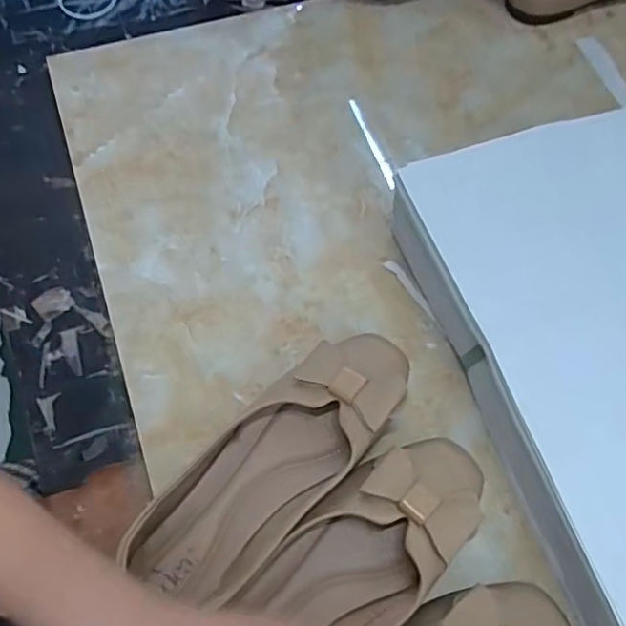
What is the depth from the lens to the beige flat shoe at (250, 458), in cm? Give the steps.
Edges: (383, 337), (154, 587)
Physical span across the line of sight: about 23.4 cm
Span in pixels = sqrt((383 - 154)^2 + (587 - 337)^2) = 339 px
Focal length: about 590 px
Distance = focal length * physical span / span in pixels = 590 * 23.4 / 339 = 40.7 cm
